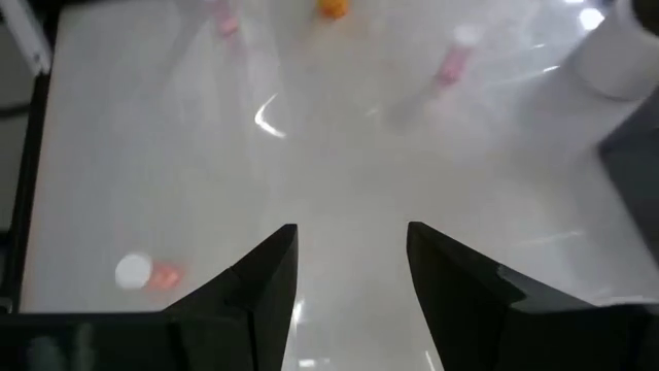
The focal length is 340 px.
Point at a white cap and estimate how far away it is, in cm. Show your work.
Location: (134, 269)
Endpoints: (115, 271), (151, 271)
Span in the image = 151 − 115 = 36 px
Real span ≈ 3.6 cm
Distance = focal length × real span / span in the image = 340 × 3.6 / 36 = 34.0 cm
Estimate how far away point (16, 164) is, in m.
0.376
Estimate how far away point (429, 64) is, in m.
0.395
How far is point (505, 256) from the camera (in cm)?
31.0
